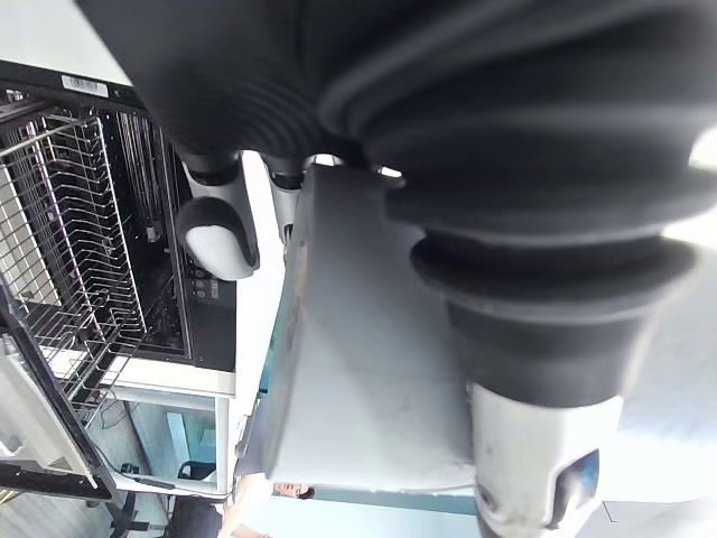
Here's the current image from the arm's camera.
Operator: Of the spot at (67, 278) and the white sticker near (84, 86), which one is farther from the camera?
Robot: The spot at (67, 278)
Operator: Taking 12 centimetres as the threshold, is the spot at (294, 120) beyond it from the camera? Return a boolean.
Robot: False
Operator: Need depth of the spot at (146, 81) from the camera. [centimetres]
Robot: 6.7 centimetres
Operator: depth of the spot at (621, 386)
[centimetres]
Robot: 6.2 centimetres
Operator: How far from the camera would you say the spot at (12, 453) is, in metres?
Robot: 0.434 metres
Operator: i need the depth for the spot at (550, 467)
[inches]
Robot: 2.6 inches
